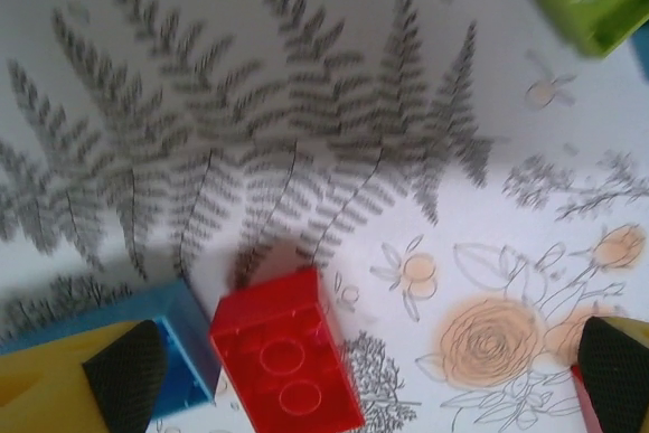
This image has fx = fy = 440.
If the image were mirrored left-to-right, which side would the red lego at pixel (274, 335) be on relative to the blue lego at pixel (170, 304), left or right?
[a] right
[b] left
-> b
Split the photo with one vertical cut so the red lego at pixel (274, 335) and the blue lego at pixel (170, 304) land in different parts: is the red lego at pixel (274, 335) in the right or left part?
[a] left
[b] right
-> b
